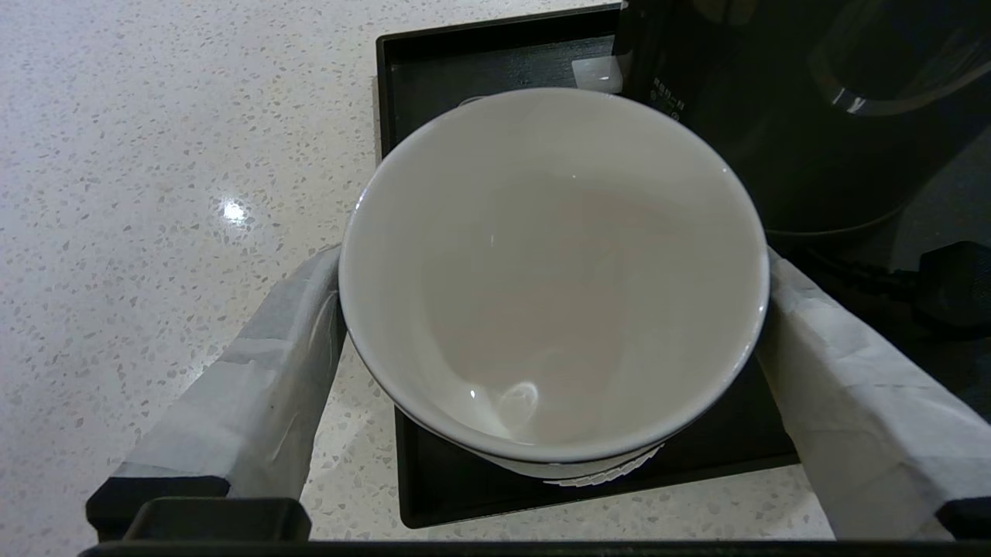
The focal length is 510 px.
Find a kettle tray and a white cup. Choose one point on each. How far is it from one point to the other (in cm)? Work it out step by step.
Kettle tray: at (464, 70), depth ≈ 28.1 cm
White cup: at (553, 256), depth ≈ 14.4 cm
Gap across the image ≈ 11.6 cm
Depth gap = 28.1 - 14.4 = 13.7 cm
Total distance = √(gap across the image² + depth gap²) = √(11.6² + 13.7²) = 18.0 cm
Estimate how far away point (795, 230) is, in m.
0.205
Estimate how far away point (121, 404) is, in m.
0.208
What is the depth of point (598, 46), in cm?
28.0
